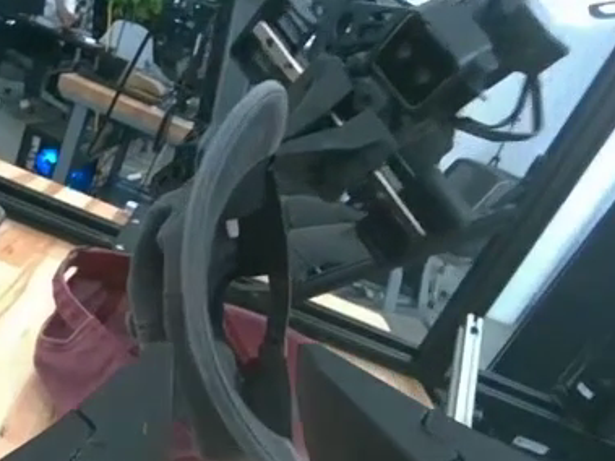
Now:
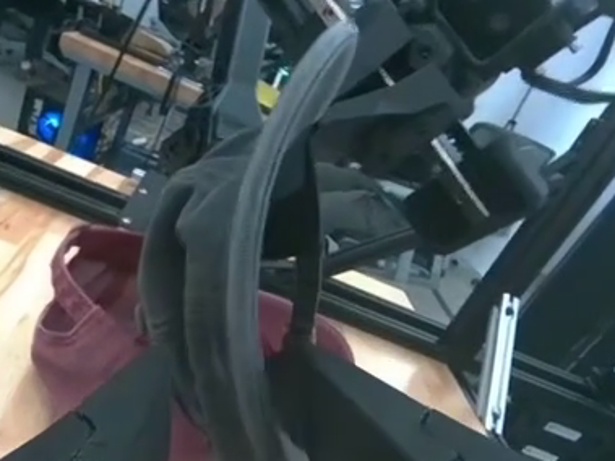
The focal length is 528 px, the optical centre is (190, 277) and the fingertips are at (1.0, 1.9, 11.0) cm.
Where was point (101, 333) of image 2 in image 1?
[96, 339]
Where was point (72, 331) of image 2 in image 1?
[70, 338]
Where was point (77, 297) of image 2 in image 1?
[75, 308]
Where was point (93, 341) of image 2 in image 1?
[89, 346]
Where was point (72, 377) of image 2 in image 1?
[71, 379]
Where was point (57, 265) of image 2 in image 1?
[58, 281]
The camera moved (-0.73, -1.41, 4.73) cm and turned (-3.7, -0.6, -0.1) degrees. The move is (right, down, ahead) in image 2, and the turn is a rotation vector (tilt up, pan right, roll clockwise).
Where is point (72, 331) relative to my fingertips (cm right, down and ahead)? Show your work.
Same point in image 1: (70, 338)
Lens distortion: small
With the camera's turn undone = (70, 338) rotated by (3.7, 0.6, 0.1) degrees = (76, 303)
Shift in y = 303 - 331 = -28 px
Pixels from centre = 303 - 277 = 26 px
Depth = (focal length · move down - pixels from centre · move ahead) / shift = (528 · (-1.41) - 26 · 4.73) / (-28) = (-744.48 - 122.98) / (-28) = -867.46 / (-28) = 31.0 cm
Right of the camera = (x - centre x) · depth / focal length = (72 - 190) · 31.0 / 528 = -6.9 cm
Down from the camera = (y - centre y) · depth / focal length = (331 - 277) · 31.0 / 528 = 3.2 cm
From the fingertips = (right, down, depth) - fingertips = (-6.9, 3.2, 31.0) - (1.0, 1.9, 11.0) = (-7.9, 1.3, 20.0) cm
Between the fingers? no
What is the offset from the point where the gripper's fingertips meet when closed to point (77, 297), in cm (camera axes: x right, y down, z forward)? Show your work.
Same point in image 1: (75, 308)
Lens distortion: small
With the camera's turn undone = (75, 308) rotated by (3.7, 0.6, 0.1) degrees = (81, 274)
Shift in y = 274 - 297 = -23 px
Pixels from centre = 274 - 277 = -3 px
Depth = (focal length · move down - pixels from centre · move ahead) / shift = (528 · (-1.41) - (-3) · 4.73) / (-23) = (-744.48 - (-14.19)) / (-23) = -730.29 / (-23) = 31.8 cm
Right of the camera = (x - centre x) · depth / focal length = (77 - 190) · 31.8 / 528 = -6.8 cm
Down from the camera = (y - centre y) · depth / focal length = (297 - 277) · 31.8 / 528 = 1.2 cm
From the fingertips = (right, down, depth) - fingertips = (-6.8, 1.2, 31.8) - (1.0, 1.9, 11.0) = (-7.8, -0.7, 20.8) cm
Between the fingers? no
